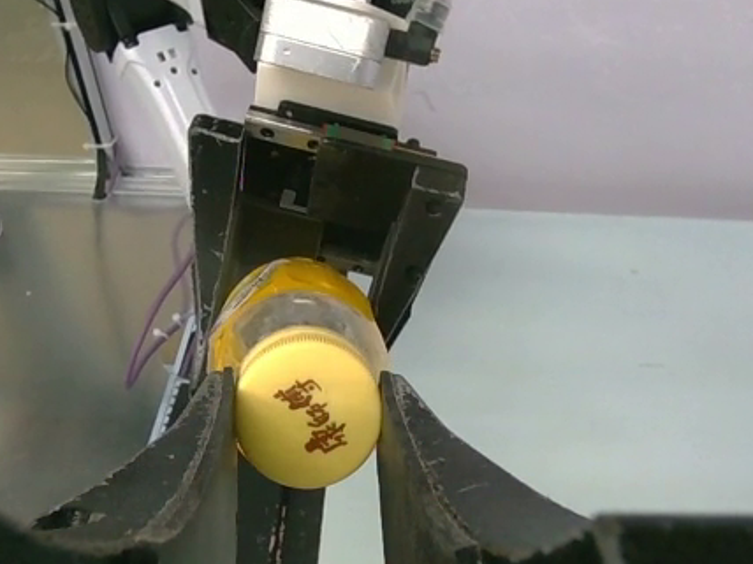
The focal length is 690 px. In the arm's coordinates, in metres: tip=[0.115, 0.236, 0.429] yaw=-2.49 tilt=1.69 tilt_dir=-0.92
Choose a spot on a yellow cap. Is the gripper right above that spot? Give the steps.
Yellow cap: pixel (308, 406)
Going straight down, the gripper lands at: (315, 386)
Offset right in the image ≈ 0.000 m
Offset up in the image ≈ -0.012 m
Image right, in the arm's axes = (cos(yaw), sin(yaw)) = (cos(-2.49), sin(-2.49)) = (-0.795, -0.606)
Image up, in the arm's axes = (-sin(yaw), cos(yaw)) = (0.606, -0.795)
Move = offset right × image right + offset up × image up = 0.000 × (-0.795, -0.606) + (-0.012) × (0.606, -0.795) = (-0.007, 0.010) m
Target = tip + move = (0.115, 0.236) + (-0.007, 0.010) = (0.108, 0.246) m
Distance to move = √((-0.007)² + 0.010²) = 0.012 m
Lined up (within 0.02 m)? 0.012 < 0.02, so yes
